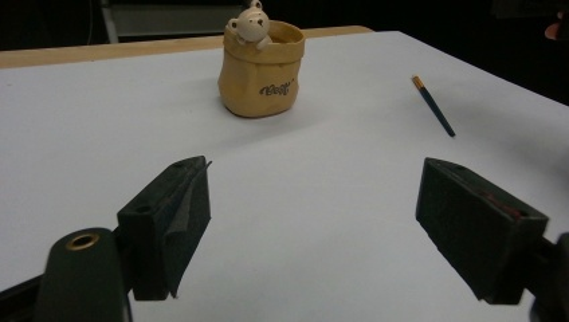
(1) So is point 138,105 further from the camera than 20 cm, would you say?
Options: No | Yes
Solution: Yes
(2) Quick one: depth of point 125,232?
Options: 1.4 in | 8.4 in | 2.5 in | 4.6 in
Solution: 2.5 in
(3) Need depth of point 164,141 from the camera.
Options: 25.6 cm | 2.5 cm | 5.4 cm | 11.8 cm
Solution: 25.6 cm
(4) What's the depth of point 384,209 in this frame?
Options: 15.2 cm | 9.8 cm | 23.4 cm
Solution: 23.4 cm
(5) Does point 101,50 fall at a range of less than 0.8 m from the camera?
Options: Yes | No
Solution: Yes
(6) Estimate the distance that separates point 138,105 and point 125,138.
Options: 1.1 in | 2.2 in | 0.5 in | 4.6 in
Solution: 2.2 in
